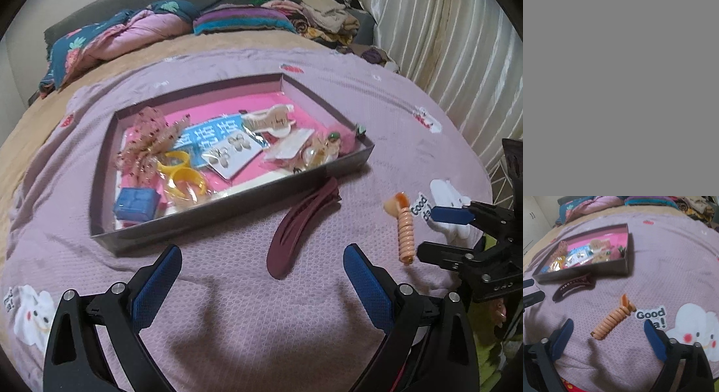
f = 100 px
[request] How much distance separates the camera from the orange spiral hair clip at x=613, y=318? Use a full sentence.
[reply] In this image, the depth of the orange spiral hair clip at x=613, y=318 is roughly 139 millimetres.
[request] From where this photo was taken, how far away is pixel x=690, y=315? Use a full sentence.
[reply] Pixel x=690, y=315 sits 126 millimetres from the camera.
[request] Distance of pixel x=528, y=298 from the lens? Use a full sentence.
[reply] The camera is separated from pixel x=528, y=298 by 100 millimetres.
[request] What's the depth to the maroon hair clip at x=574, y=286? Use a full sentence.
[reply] The maroon hair clip at x=574, y=286 has a depth from the camera of 195 millimetres.
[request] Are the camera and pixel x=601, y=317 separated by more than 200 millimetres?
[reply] no
